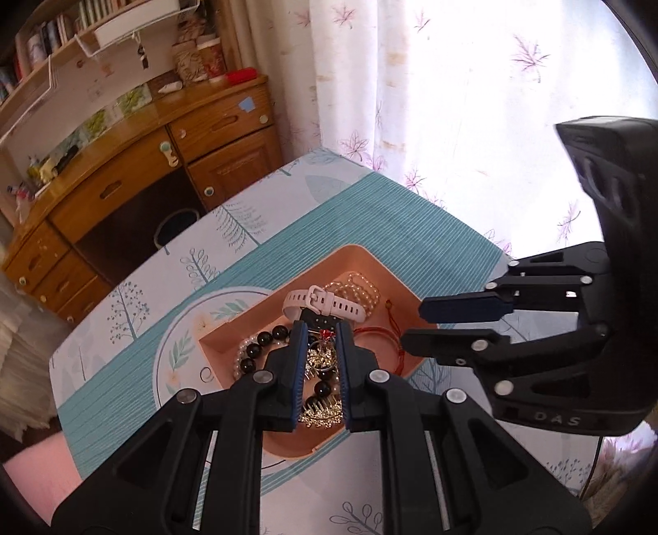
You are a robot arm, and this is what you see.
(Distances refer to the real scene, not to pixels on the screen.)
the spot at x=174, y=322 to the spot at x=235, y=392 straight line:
9 inches
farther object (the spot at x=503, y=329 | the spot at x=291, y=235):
the spot at x=291, y=235
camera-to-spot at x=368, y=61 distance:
16 inches
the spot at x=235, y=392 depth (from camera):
3 inches
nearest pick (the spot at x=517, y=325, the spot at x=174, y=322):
the spot at x=517, y=325
